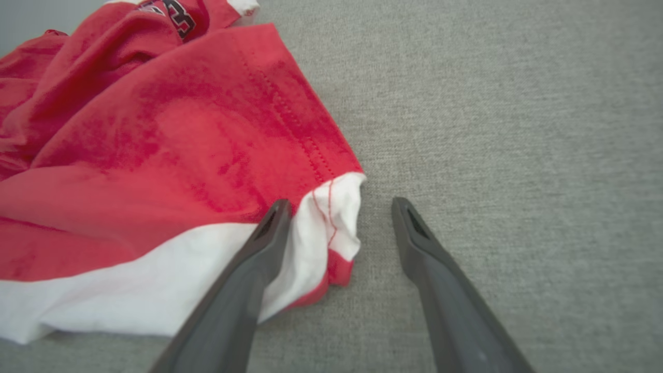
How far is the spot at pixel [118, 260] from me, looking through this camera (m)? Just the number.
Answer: 0.109
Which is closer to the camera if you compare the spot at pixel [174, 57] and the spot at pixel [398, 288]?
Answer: spot at pixel [398, 288]
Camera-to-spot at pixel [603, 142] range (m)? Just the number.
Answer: 0.092
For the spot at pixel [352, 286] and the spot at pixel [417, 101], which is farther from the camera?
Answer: spot at pixel [417, 101]
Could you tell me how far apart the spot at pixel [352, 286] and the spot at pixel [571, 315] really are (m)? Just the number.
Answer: 0.066
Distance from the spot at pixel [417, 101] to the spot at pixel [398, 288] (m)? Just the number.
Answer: 0.084
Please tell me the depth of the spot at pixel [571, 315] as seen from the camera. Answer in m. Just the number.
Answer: 0.073
